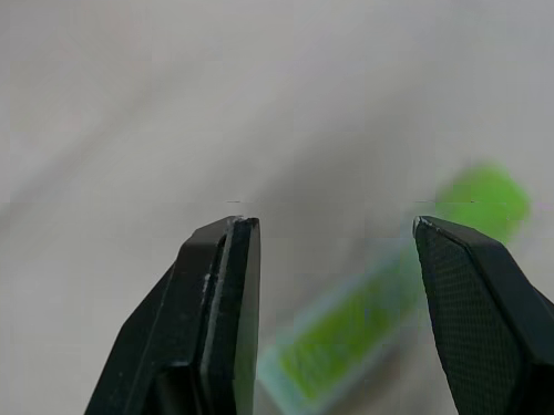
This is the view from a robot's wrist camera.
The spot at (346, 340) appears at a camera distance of 0.122 m.
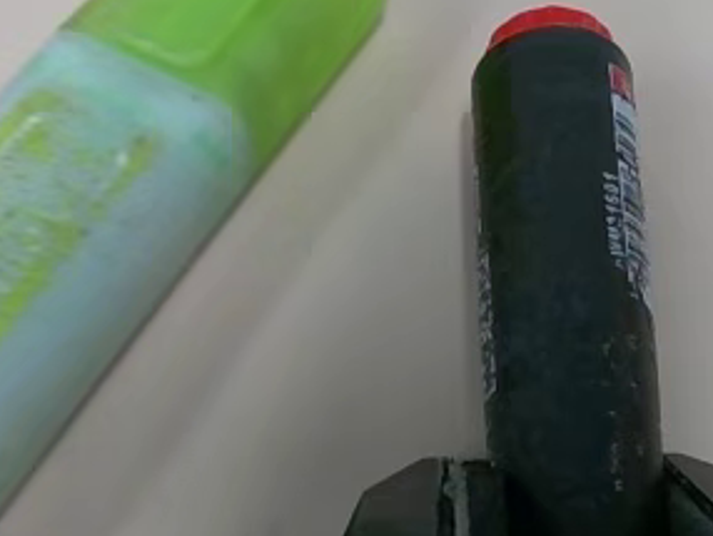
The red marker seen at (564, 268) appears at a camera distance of 0.092 m.
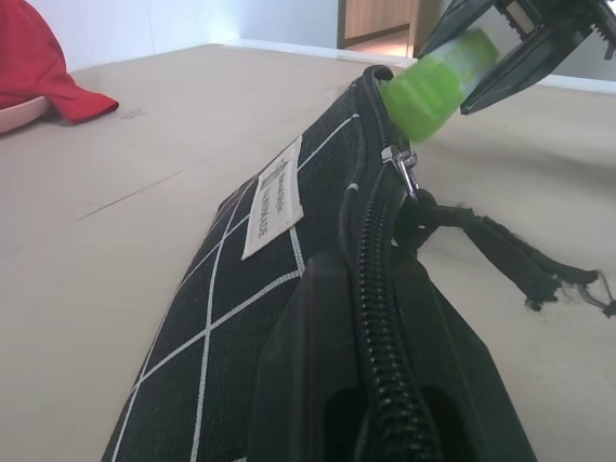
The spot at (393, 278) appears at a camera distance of 0.073 m.
